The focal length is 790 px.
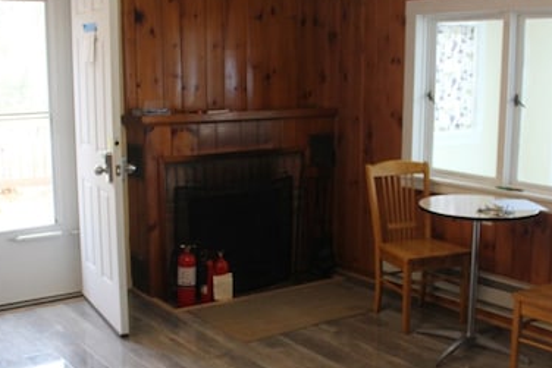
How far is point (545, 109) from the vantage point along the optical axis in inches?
180

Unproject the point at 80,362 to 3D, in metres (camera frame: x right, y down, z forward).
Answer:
(-1.00, 0.92, 4.02)

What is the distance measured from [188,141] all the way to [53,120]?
0.84 metres

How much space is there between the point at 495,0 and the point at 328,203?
191cm

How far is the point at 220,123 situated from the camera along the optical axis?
5.15 m

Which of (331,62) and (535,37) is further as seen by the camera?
(331,62)

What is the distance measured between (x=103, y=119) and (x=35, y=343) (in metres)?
1.27

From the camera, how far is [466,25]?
16.4 feet

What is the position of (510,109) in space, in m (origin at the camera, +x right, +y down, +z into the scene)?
(1.35, -0.43, 4.54)

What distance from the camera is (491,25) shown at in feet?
16.2

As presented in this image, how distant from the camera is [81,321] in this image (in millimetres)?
4632

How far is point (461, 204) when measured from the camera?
4.27m

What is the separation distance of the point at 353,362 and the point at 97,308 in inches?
65.4

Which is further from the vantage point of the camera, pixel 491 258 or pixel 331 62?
pixel 331 62

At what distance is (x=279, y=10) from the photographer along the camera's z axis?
5538mm

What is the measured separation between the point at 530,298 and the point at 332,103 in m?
2.44

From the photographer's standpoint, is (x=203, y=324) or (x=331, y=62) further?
(x=331, y=62)

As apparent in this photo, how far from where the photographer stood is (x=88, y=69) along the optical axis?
14.7 feet

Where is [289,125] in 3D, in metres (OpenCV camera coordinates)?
(0.10, -0.40, 5.44)

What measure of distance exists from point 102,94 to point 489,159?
246 cm

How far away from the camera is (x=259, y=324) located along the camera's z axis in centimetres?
460
